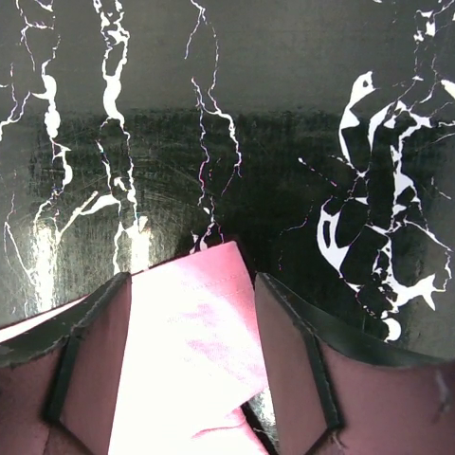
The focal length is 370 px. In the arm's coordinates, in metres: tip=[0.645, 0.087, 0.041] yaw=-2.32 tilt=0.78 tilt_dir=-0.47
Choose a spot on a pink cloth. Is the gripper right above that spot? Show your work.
Pink cloth: at (193, 362)
Where the gripper would land: (201, 271)
Gap right in the picture ≈ -0.003 m
Gap up in the picture ≈ -0.042 m
Picture right, in the arm's axes = (cos(yaw), sin(yaw)) = (cos(-2.32), sin(-2.32)) = (-0.681, -0.732)
Picture up, in the arm's axes = (-sin(yaw), cos(yaw)) = (0.732, -0.681)
Move = gap right × picture right + gap up × picture up = -0.003 × (-0.681, -0.732) + (-0.042) × (0.732, -0.681) = (-0.029, 0.031) m
New position = tip + move = (0.645, 0.087) + (-0.029, 0.031) = (0.616, 0.118) m
Distance to move = √((-0.029)² + 0.031²) = 0.042 m
Lined up (within 0.02 m)? 0.042 ≥ 0.02, so no
